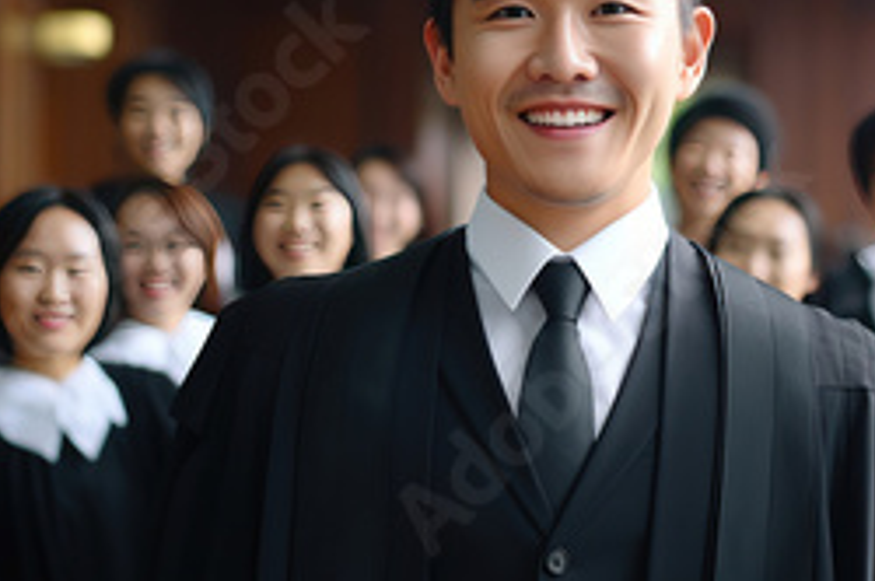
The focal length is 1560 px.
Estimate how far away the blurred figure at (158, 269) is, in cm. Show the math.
Edges: (183, 185), (176, 386)
True size: about 31.5 cm
Apparent size = sqrt((183 - 176)^2 + (386 - 185)^2) = 201 px
Distance from the camera = focal length * true size / apparent size = 1560 * 31.5 / 201 = 244.5 cm
